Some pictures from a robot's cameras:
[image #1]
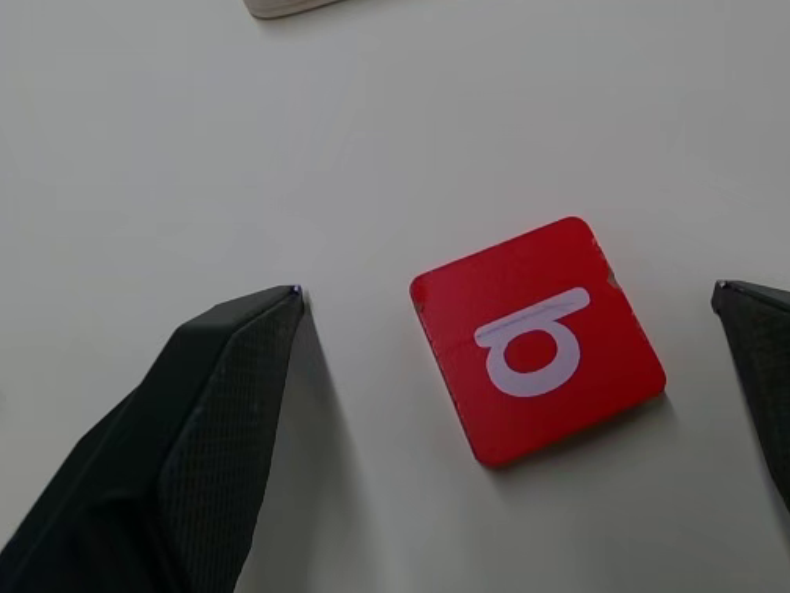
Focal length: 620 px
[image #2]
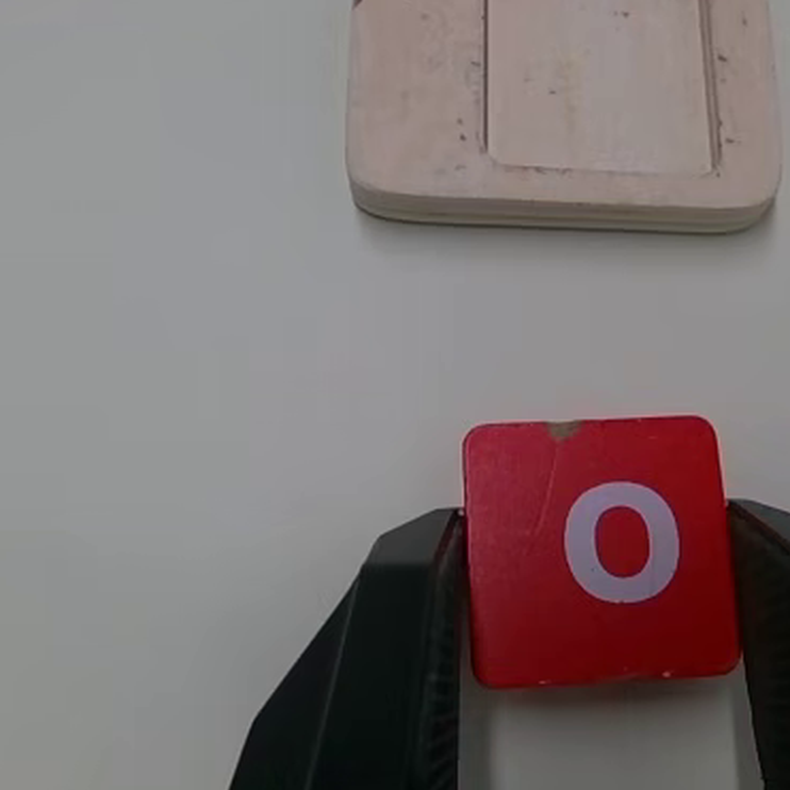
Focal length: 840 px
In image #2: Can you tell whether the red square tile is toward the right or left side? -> right
